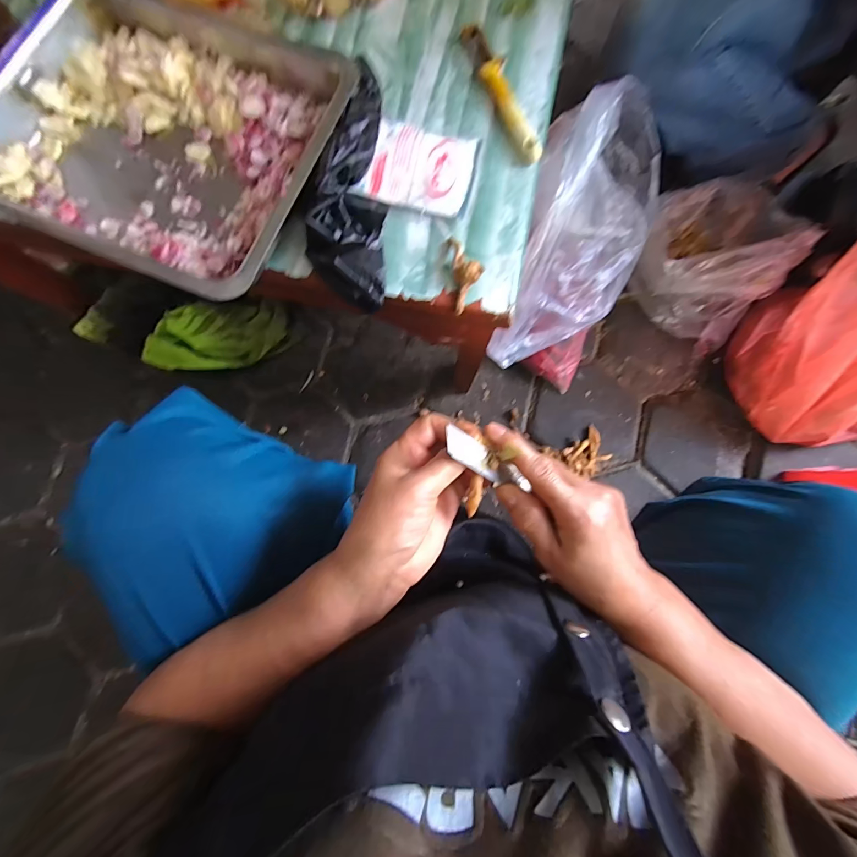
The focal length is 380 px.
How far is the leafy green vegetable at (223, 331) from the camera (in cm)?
68.7
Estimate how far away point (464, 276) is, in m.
0.359
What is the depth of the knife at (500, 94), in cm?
39.9
